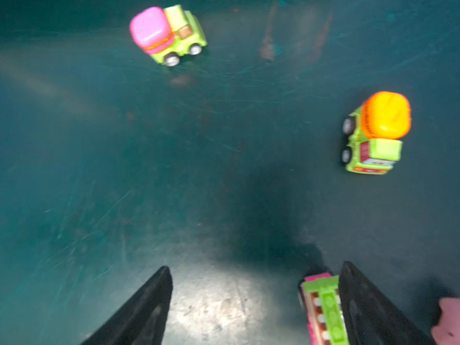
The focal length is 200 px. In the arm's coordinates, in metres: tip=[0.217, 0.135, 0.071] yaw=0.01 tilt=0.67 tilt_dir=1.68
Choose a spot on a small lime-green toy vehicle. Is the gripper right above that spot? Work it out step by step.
Small lime-green toy vehicle: at (166, 32)
Spot straight below the gripper: (253, 247)
Gap right in the image ≈ -0.065 m
Gap up in the image ≈ 0.156 m
Image right, in the arm's axes = (cos(yaw), sin(yaw)) = (cos(0.01), sin(0.01)) = (1.000, 0.010)
Image up, in the arm's axes = (-sin(yaw), cos(yaw)) = (-0.010, 1.000)
Move = gap right × image right + gap up × image up = -0.065 × (1.000, 0.010) + 0.156 × (-0.010, 1.000) = (-0.067, 0.155) m
Target = tip + move = (0.217, 0.135) + (-0.067, 0.155) = (0.150, 0.290) m
Distance to move = √((-0.067)² + 0.155²) = 0.169 m
Lined up (within 0.02 m)? 0.169 ≥ 0.02, so no
